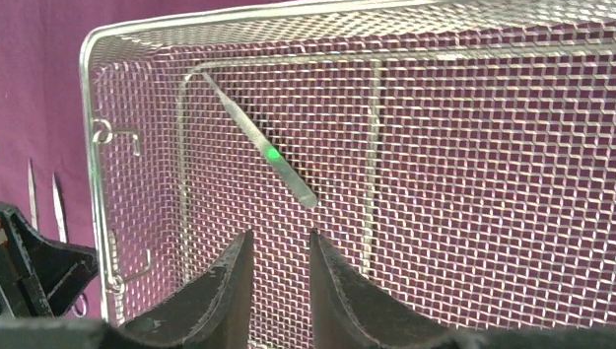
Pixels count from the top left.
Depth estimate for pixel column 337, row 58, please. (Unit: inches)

About 10.2 in.

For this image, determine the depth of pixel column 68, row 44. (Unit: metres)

0.388 m from the camera.

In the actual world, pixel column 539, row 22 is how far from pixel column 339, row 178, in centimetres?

They're about 13.2 cm apart.

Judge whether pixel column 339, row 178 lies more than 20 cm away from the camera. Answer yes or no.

Yes

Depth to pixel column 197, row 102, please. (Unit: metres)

It's about 0.321 m away.

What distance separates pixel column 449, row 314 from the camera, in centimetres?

Roughly 24.8 cm.

